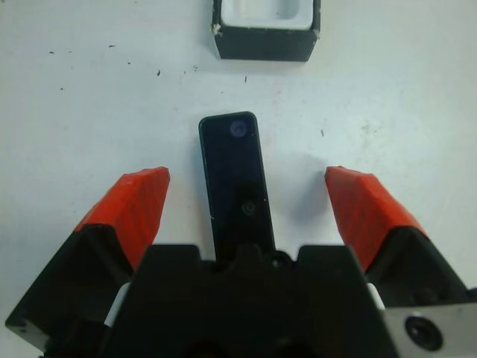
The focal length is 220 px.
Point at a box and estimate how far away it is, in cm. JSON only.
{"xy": [266, 28], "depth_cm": 9.8}
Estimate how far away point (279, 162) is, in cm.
11.8
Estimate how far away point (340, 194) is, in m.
0.102
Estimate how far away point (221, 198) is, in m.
0.106
